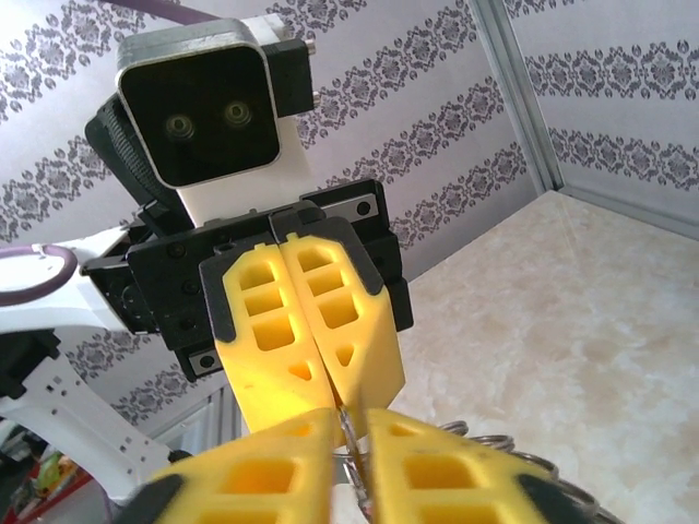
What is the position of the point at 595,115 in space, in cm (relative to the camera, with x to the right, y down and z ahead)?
(37.4, -23.0, 64.7)

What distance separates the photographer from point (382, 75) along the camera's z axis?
27.98 inches

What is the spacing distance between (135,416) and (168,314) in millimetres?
819

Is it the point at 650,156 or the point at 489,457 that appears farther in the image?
the point at 650,156

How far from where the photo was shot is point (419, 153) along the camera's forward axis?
0.778 metres

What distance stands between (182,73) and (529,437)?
482 mm

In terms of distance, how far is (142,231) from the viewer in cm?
29.4

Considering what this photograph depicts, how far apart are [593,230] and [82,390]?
2.347 feet

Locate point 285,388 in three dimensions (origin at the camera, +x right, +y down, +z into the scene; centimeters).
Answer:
(-1.6, 3.0, 10.5)

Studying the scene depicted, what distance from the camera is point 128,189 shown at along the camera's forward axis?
0.767ft

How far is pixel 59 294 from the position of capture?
0.926 ft

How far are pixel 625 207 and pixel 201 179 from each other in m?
0.724

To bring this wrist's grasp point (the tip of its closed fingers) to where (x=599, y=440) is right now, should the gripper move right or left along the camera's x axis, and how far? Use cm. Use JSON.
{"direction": "right", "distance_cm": 24.8}

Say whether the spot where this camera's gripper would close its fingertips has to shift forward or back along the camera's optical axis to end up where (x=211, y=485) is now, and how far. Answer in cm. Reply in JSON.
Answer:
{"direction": "back", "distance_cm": 3.2}

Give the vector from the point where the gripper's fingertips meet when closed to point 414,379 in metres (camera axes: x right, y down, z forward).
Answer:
(0.092, 0.126, 0.523)

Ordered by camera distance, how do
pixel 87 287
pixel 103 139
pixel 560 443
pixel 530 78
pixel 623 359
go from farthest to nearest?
pixel 530 78 → pixel 623 359 → pixel 560 443 → pixel 87 287 → pixel 103 139

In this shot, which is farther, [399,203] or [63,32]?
[399,203]

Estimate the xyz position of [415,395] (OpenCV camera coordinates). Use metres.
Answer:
(0.091, 0.178, 0.591)

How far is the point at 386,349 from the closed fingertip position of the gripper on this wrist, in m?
0.030

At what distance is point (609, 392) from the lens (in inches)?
17.92

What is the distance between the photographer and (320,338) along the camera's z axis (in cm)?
11.3

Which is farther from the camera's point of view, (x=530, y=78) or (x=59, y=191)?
(x=530, y=78)

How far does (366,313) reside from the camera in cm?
11.8

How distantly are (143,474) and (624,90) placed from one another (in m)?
0.771

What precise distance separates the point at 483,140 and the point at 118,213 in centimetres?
65.0

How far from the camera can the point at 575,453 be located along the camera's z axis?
42.6 cm

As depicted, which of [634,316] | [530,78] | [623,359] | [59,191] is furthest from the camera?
[530,78]
